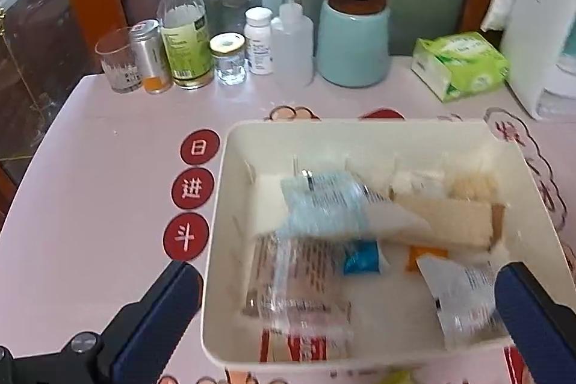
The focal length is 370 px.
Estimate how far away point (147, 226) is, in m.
0.388
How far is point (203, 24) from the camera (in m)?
0.490
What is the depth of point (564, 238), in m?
0.405
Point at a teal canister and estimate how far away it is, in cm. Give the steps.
Position in the image: (353, 27)
Edges: (318, 35), (388, 35)
Apparent size = 388 - 318 = 70 px
Physical size ≈ 10.1 cm
Distance = focal length * physical size / apparent size = 370 * 10.1 / 70 = 53.4 cm
